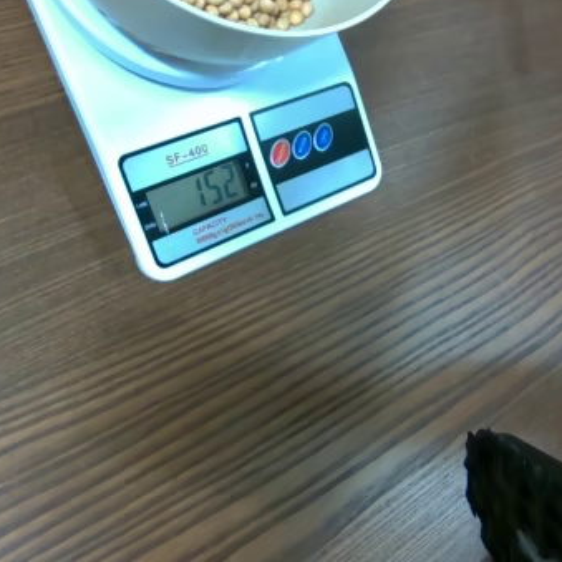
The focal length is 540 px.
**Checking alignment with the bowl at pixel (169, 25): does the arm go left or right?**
left

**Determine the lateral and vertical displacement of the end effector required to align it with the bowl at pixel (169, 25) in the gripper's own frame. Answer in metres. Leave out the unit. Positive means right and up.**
[-0.021, 0.065]

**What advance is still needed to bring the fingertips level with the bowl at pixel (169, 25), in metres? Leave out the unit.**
0.138

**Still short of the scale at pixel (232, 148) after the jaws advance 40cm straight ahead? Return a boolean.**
False

